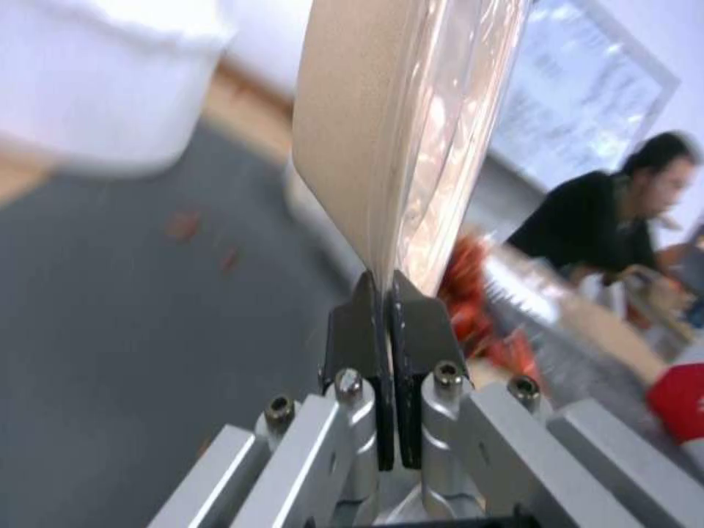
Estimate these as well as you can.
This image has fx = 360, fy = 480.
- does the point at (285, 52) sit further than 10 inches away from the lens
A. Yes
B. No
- A
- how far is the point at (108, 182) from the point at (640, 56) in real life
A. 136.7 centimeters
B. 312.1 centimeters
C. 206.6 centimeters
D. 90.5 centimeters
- B
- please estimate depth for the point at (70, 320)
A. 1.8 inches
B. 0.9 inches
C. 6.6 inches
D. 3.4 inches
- C
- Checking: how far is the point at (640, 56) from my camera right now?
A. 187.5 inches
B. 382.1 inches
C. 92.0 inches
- C
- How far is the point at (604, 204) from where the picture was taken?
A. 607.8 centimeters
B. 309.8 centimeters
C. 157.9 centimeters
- C
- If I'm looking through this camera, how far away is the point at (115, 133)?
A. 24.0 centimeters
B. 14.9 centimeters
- A
